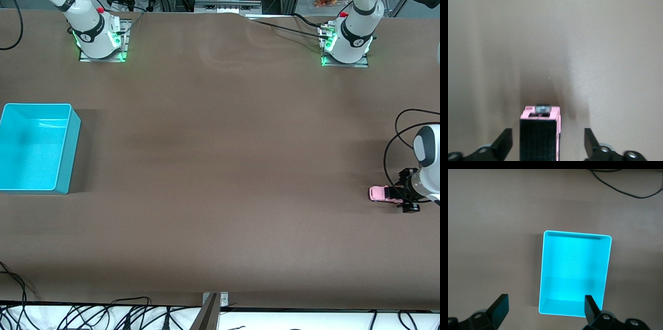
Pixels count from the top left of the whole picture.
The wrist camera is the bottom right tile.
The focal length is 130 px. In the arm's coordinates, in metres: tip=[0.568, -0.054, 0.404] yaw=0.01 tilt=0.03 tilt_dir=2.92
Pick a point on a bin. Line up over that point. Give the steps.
Bin: at (574, 273)
Where the gripper would land: (555, 253)
Offset right in the image ≈ 0.084 m
Offset up in the image ≈ -0.090 m
Image right, in the arm's axes = (cos(yaw), sin(yaw)) = (cos(0.01), sin(0.01)) = (1.000, 0.010)
Image up, in the arm's axes = (-sin(yaw), cos(yaw)) = (-0.010, 1.000)
Move = offset right × image right + offset up × image up = 0.084 × (1.000, 0.010) + (-0.090) × (-0.010, 1.000) = (0.085, -0.089) m
Goal = tip + move = (0.568, -0.054) + (0.085, -0.089) = (0.653, -0.143) m
Distance to move = √(0.085² + (-0.089)²) = 0.123 m
Lined up to begin with (within 0.02 m)? 0.123 ≥ 0.02, so no
